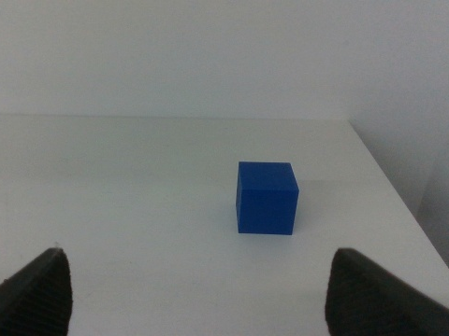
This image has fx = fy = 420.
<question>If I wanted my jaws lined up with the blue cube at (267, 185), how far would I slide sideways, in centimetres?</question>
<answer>For the blue cube at (267, 185): 7.1 centimetres right.</answer>
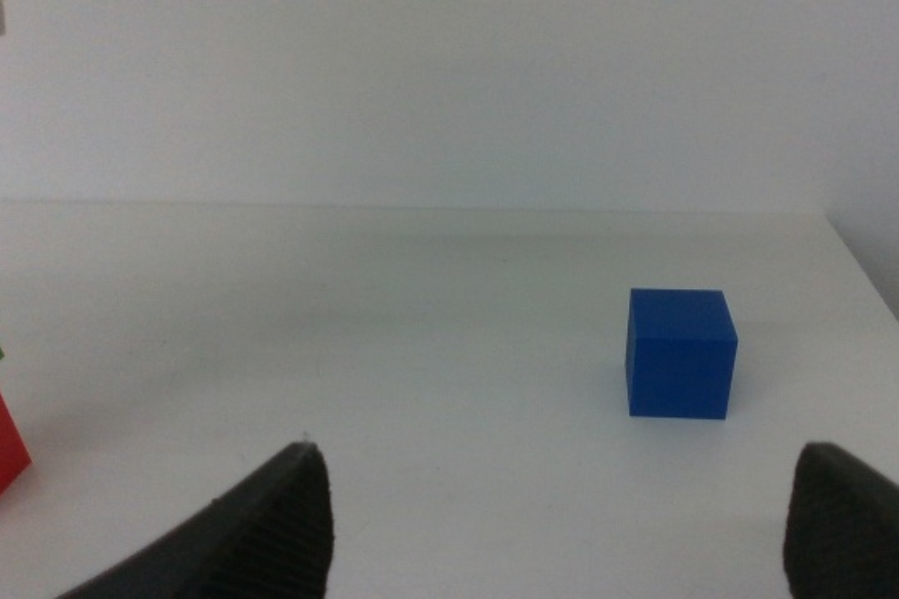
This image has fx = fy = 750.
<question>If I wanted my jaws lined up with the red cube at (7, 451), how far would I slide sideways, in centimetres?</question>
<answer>For the red cube at (7, 451): 24.2 centimetres left.</answer>
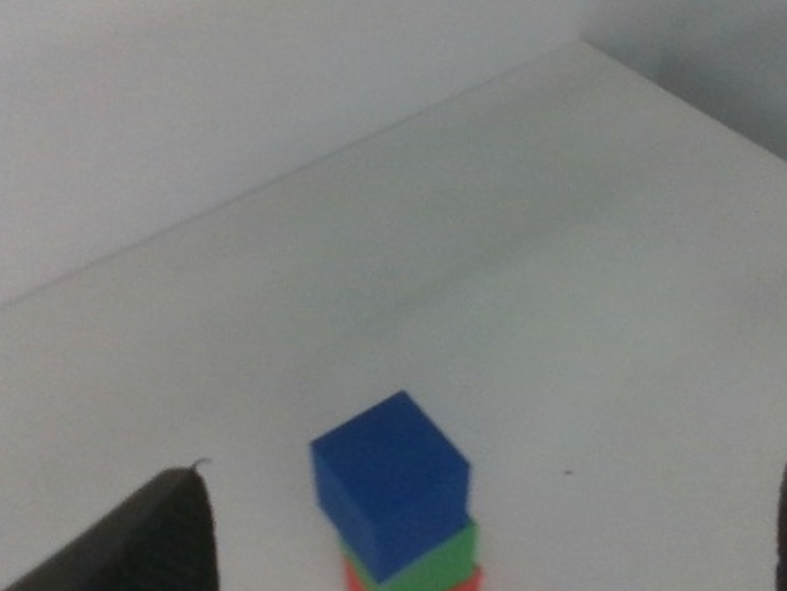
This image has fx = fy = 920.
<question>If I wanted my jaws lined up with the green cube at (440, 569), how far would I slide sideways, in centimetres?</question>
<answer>For the green cube at (440, 569): 1.6 centimetres left.</answer>
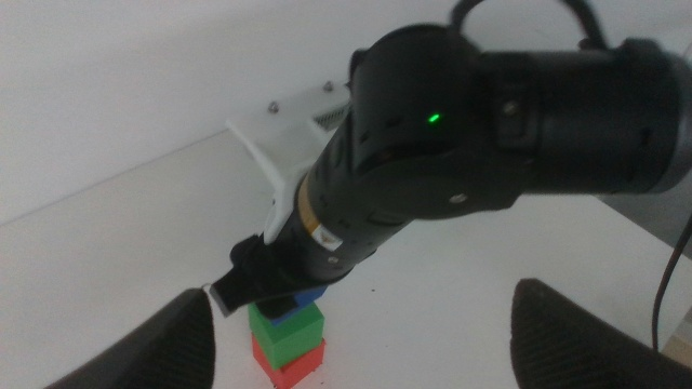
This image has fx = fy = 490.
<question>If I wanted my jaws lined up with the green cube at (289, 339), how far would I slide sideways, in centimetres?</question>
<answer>For the green cube at (289, 339): 5.3 centimetres left.</answer>
